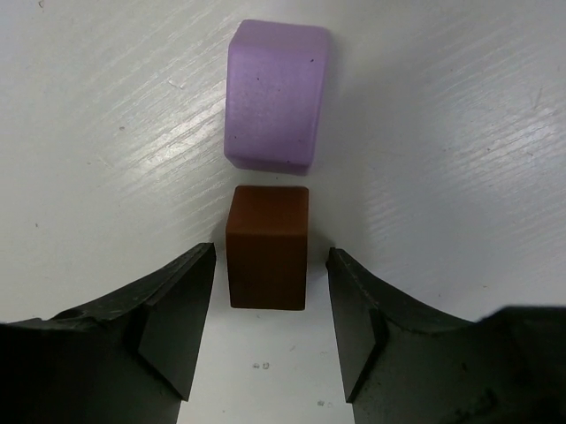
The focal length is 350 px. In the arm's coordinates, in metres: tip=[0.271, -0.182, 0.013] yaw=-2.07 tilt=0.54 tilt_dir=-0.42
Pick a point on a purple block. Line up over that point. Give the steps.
Purple block: at (274, 97)
Going straight down, the gripper lands at: (268, 253)
Gap right in the picture ~ 0.004 m
Gap up in the picture ~ 0.065 m
Picture right, in the arm's axes = (cos(yaw), sin(yaw)) = (cos(-2.07), sin(-2.07)) = (-0.479, -0.878)
Picture up, in the arm's axes = (-sin(yaw), cos(yaw)) = (0.878, -0.479)
Move = gap right * picture right + gap up * picture up = 0.004 * (-0.479, -0.878) + 0.065 * (0.878, -0.479) = (0.055, -0.035) m
Goal = tip + move = (0.271, -0.182) + (0.055, -0.035) = (0.326, -0.217) m
Distance to move = sqrt(0.055**2 + (-0.035)**2) = 0.065 m
Lined up already (within 0.02 m)? 0.065 >= 0.02, so no
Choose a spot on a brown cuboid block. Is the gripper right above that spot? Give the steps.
Brown cuboid block: at (268, 231)
Going straight down, the gripper lands at: (268, 253)
Gap right in the picture ~ 0.002 m
Gap up in the picture ~ 0.020 m
Picture right, in the arm's axes = (cos(yaw), sin(yaw)) = (cos(-2.07), sin(-2.07)) = (-0.479, -0.878)
Picture up, in the arm's axes = (-sin(yaw), cos(yaw)) = (0.878, -0.479)
Move = gap right * picture right + gap up * picture up = 0.002 * (-0.479, -0.878) + 0.020 * (0.878, -0.479) = (0.017, -0.011) m
Goal = tip + move = (0.271, -0.182) + (0.017, -0.011) = (0.288, -0.193) m
Distance to move = sqrt(0.017**2 + (-0.011)**2) = 0.02025 m
Lined up (within 0.02 m)? 0.02025 >= 0.02, so no
